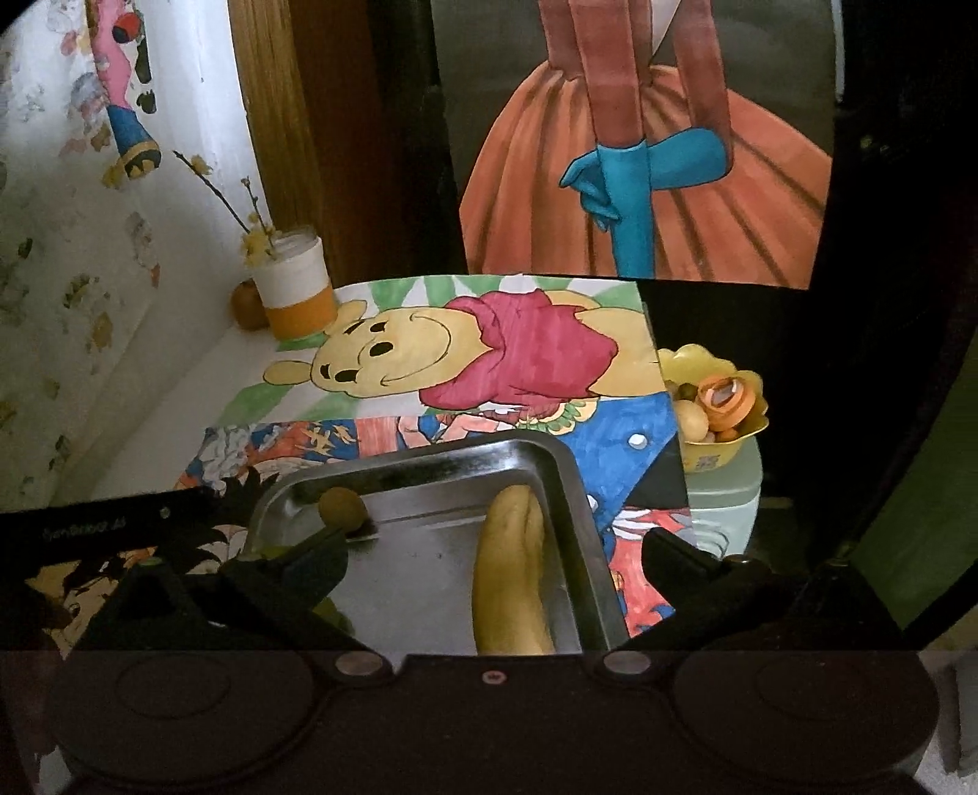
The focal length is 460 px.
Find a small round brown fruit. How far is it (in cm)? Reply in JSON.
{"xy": [341, 508], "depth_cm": 24.6}
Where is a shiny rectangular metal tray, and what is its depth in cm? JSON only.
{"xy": [569, 490], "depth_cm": 23.8}
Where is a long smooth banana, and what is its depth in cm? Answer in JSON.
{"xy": [511, 575], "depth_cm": 18.7}
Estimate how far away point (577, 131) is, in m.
0.536
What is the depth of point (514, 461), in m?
0.272
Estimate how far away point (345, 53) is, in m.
0.419
